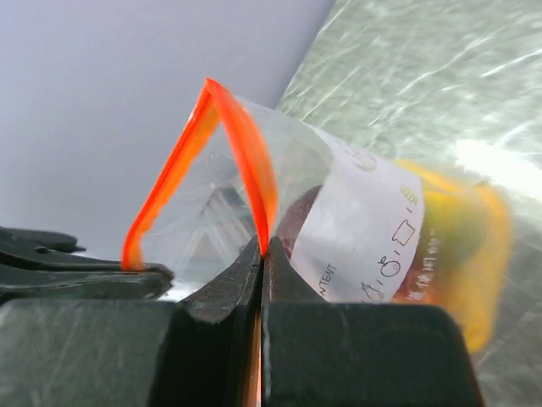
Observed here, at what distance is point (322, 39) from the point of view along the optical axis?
584mm

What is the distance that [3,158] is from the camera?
484mm

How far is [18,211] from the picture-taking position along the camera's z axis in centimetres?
53.5

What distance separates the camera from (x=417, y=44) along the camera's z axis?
17.63 inches

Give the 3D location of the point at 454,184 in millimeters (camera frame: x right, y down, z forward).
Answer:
(203, -20, 381)

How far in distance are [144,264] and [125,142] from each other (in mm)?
420

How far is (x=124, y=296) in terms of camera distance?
20.4 cm

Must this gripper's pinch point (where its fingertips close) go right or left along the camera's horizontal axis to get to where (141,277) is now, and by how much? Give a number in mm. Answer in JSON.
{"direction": "left", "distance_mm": 78}

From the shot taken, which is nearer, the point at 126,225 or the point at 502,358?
the point at 502,358

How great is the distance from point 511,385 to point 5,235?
44.0 centimetres

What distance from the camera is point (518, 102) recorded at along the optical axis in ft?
1.15

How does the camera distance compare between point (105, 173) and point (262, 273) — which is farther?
point (105, 173)

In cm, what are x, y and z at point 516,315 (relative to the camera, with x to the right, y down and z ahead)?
(23.4, 11.1, 32.2)

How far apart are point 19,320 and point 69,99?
0.56 metres

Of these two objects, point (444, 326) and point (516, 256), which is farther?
point (516, 256)

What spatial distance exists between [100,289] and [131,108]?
0.42 m

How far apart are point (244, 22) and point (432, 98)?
330mm

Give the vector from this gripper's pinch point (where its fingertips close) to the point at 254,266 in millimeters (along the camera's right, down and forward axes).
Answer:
(-2, 2, -45)

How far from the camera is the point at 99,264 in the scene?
206mm

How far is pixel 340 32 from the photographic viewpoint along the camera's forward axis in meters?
0.55

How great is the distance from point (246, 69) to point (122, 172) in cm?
29.0

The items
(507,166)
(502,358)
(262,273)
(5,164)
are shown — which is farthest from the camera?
(5,164)

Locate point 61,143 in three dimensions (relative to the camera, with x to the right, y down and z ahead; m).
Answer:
(-0.338, -0.091, 0.515)

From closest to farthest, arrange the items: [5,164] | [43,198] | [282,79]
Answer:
[5,164], [43,198], [282,79]

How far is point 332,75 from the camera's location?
0.55 metres

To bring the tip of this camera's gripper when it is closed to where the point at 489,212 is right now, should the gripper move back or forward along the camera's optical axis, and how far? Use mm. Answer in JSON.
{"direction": "forward", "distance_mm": 202}

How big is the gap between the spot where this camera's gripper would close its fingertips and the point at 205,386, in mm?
100
